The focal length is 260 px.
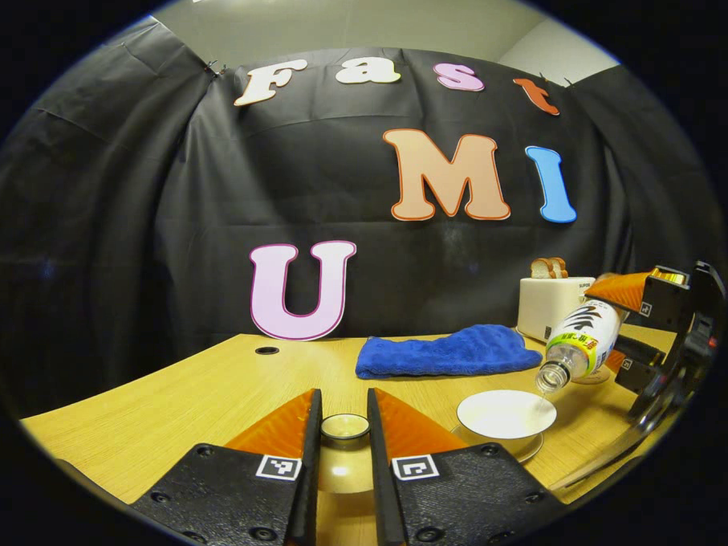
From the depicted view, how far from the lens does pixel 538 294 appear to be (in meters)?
0.50

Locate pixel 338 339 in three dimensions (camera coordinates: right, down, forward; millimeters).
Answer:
(-65, 195, 643)

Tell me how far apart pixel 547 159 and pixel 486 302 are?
55.8 cm

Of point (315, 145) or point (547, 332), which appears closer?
point (547, 332)

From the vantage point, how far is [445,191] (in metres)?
0.64

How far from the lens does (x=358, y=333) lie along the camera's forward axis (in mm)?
658

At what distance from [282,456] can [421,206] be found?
26.01 inches

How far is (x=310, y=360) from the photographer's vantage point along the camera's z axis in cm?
45.7

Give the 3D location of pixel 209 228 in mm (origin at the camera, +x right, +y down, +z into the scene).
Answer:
(-415, -139, 594)

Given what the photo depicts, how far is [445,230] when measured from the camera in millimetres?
652

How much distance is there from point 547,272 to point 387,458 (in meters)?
0.58

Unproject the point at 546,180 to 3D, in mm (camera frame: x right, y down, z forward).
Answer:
(555, -315, 584)

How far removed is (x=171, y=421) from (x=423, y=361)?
0.36 meters

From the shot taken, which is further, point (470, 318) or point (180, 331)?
point (470, 318)

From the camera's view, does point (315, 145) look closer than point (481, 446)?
No

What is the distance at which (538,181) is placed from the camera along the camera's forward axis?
0.60m

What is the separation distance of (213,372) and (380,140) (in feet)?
2.48

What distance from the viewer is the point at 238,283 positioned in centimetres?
63.9

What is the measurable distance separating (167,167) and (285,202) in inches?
14.37

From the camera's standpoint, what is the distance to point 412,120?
651mm

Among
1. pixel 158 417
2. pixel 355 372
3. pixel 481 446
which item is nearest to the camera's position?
pixel 481 446

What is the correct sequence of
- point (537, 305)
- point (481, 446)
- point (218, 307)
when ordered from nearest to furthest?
point (481, 446) → point (537, 305) → point (218, 307)

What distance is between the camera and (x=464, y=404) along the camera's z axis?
181mm
